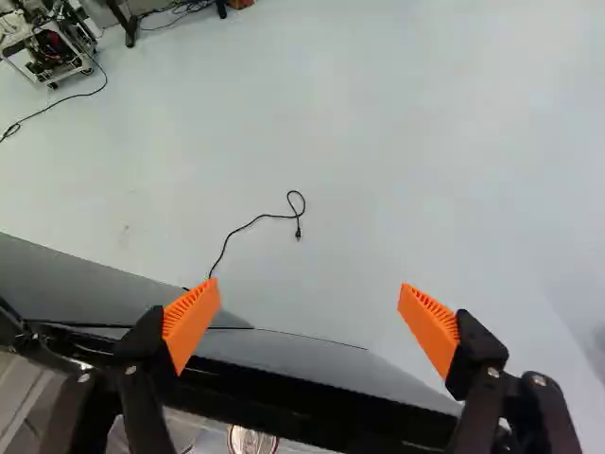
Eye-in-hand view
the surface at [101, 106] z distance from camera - 1.68 metres.
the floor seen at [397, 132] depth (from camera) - 1.32 metres.
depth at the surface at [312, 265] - 1.08 metres.
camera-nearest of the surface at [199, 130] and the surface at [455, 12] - The surface at [199, 130].
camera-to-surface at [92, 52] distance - 1.93 metres.
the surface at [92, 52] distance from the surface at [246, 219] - 2.40 metres.
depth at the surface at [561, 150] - 1.19 metres.
